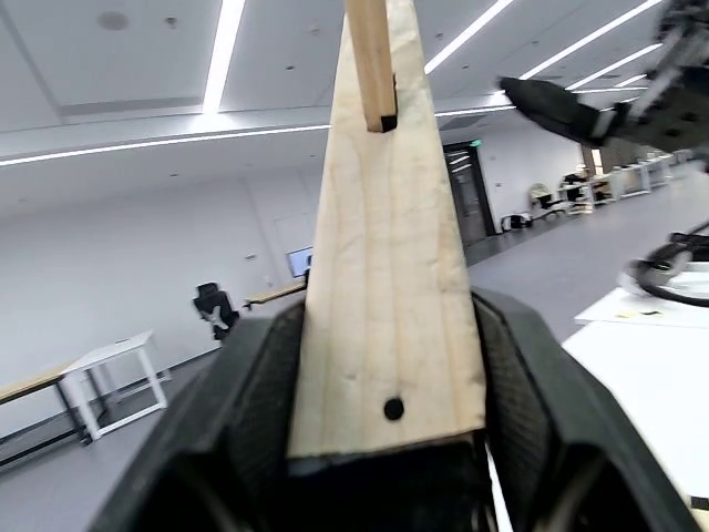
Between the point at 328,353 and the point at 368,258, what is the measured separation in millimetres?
27

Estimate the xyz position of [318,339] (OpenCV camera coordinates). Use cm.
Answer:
(-1.1, 1.4, 8.0)

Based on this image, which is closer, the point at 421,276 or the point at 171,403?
the point at 171,403

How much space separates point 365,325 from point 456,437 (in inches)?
1.20

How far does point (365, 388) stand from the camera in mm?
73

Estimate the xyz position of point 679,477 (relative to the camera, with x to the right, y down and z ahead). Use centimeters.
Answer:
(31.7, 19.7, 33.2)

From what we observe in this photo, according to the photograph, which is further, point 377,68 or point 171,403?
point 377,68

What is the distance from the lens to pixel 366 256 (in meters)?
0.089

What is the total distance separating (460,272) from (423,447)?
0.041 meters

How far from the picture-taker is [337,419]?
0.071 metres

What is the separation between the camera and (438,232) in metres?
0.089

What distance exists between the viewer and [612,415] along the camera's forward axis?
0.051 meters

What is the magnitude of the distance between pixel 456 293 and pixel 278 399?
0.046 metres

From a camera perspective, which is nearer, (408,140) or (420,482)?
(420,482)

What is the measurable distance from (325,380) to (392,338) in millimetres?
18

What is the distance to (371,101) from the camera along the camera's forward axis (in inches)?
4.17

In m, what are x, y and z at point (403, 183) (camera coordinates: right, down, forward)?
(0.011, -0.030, 0.099)

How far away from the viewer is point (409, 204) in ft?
0.313

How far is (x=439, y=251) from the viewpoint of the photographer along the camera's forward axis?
86mm

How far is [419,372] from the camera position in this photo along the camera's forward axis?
0.237ft

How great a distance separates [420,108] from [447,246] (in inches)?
2.18
